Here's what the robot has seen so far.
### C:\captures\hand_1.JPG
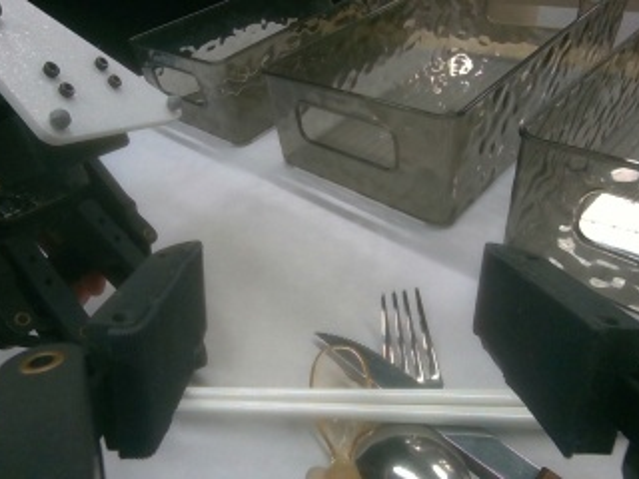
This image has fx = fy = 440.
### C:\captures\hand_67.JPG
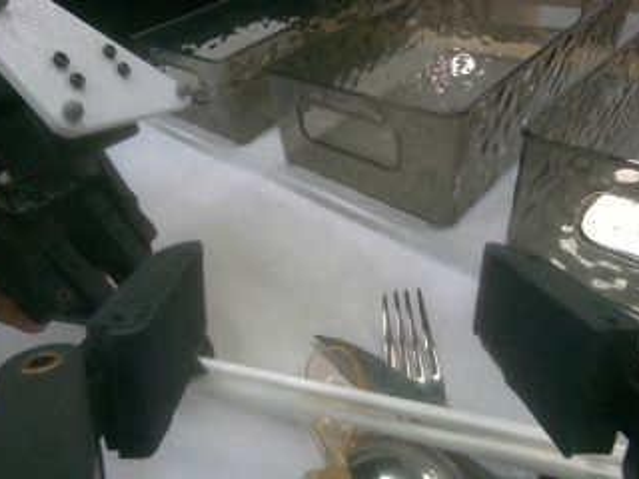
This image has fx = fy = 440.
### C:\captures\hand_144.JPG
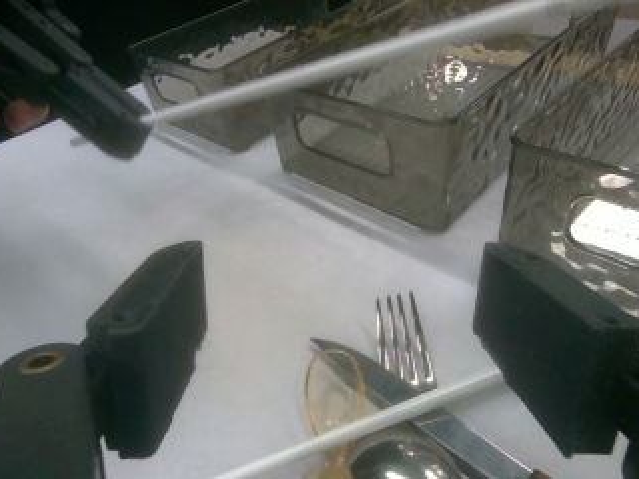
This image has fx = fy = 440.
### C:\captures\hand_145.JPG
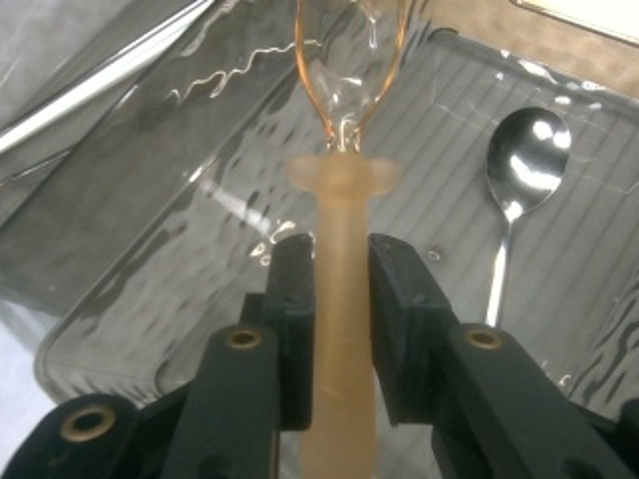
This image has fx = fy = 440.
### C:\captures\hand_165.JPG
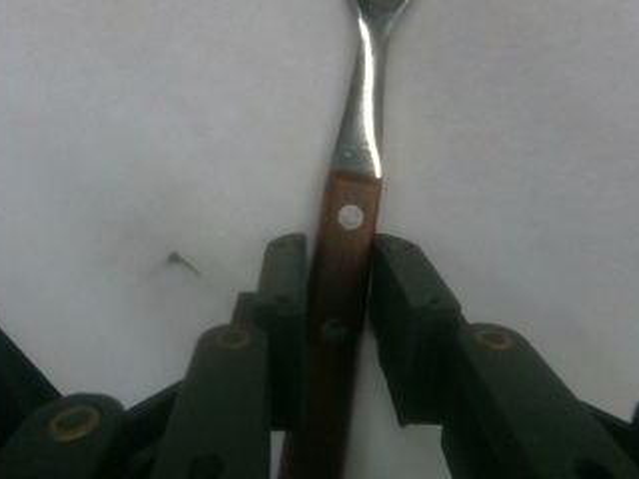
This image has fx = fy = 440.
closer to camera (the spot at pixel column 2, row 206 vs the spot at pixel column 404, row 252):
the spot at pixel column 404, row 252
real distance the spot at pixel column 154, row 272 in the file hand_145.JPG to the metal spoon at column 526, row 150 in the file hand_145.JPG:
17.1cm
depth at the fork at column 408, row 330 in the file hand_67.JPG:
21.9cm
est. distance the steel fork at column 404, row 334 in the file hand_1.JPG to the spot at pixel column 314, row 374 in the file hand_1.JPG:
4.9cm
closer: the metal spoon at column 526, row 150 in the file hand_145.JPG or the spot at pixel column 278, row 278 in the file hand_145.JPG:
the spot at pixel column 278, row 278 in the file hand_145.JPG
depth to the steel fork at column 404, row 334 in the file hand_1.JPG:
21.8cm
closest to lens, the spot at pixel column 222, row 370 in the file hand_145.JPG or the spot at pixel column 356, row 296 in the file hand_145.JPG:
the spot at pixel column 222, row 370 in the file hand_145.JPG
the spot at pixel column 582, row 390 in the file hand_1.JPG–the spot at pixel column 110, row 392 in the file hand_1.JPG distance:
7.8cm
